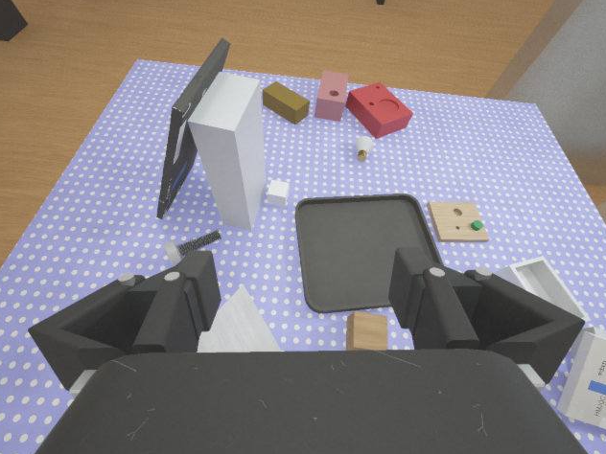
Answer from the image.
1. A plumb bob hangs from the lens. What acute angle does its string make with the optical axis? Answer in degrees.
30 degrees
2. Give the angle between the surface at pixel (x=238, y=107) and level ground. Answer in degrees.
0 degrees
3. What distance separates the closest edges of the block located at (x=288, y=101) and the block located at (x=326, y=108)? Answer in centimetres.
1 cm
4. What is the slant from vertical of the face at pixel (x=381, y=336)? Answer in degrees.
90 degrees
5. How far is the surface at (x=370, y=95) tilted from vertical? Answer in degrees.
90 degrees
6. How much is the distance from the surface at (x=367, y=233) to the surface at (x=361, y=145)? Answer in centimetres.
14 cm
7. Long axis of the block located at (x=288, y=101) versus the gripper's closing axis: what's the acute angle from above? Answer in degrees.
40 degrees
